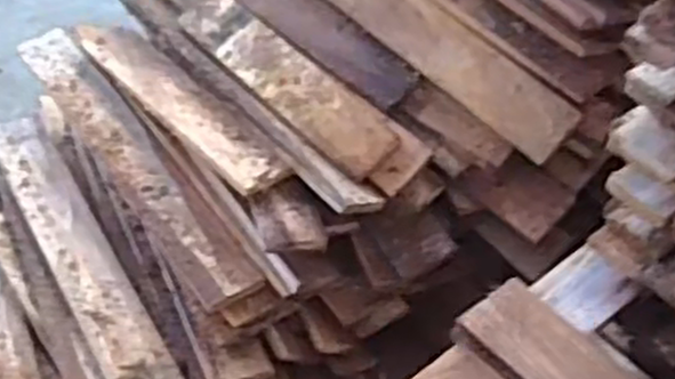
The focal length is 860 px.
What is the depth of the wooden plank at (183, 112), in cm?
106.0
